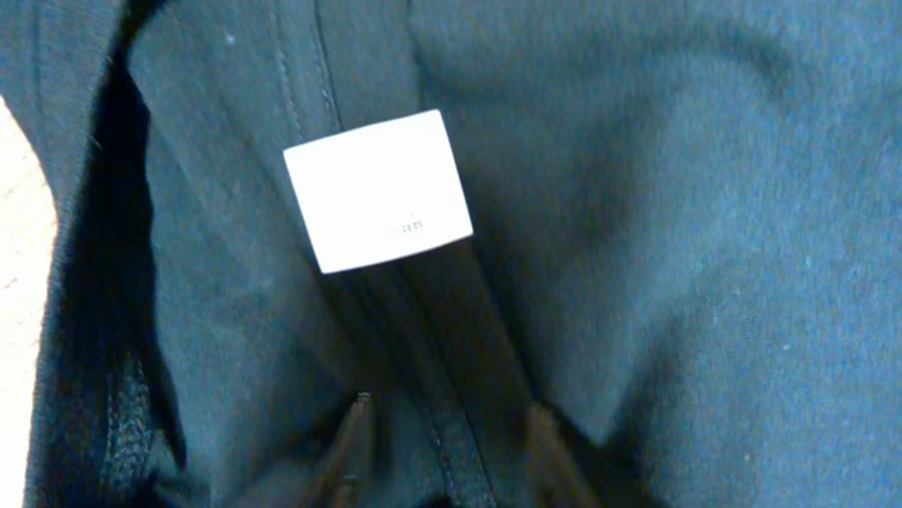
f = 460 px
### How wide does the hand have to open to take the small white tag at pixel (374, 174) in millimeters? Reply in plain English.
I'd estimate 34 millimetres.

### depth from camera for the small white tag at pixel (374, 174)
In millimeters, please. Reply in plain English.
Depth: 97 millimetres.

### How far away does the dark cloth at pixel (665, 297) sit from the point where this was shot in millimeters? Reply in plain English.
Maybe 96 millimetres.

